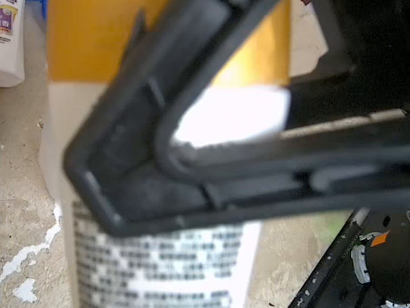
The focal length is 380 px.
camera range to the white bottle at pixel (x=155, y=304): 0.06 metres.
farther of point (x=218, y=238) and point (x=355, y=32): Point (x=355, y=32).
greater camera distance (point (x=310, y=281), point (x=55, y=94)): Point (x=310, y=281).
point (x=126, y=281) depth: 0.06 metres.
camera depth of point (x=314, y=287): 0.38 metres.
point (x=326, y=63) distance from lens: 0.11 metres.
